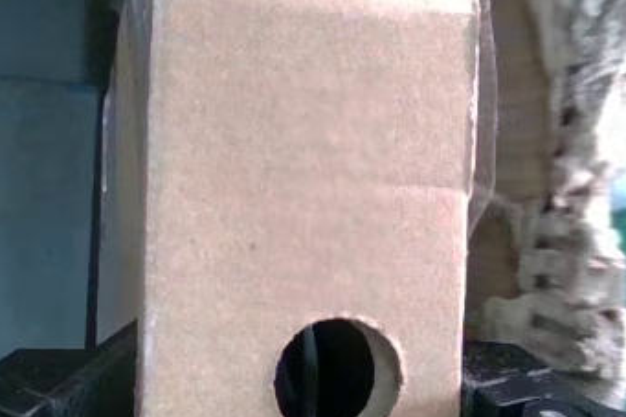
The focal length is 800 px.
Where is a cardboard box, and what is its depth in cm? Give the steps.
Location: (303, 57)
Edge pixels: (144, 243), (463, 255)
Span in pixels = sqrt((463 - 144)^2 + (255 - 243)^2) = 319 px
Actual span ≈ 4.9 cm
Distance from the camera = focal length * actual span / span in pixels = 800 * 4.9 / 319 = 12.3 cm
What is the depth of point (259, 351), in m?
0.121
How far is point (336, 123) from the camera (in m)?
0.121
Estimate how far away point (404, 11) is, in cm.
12.2
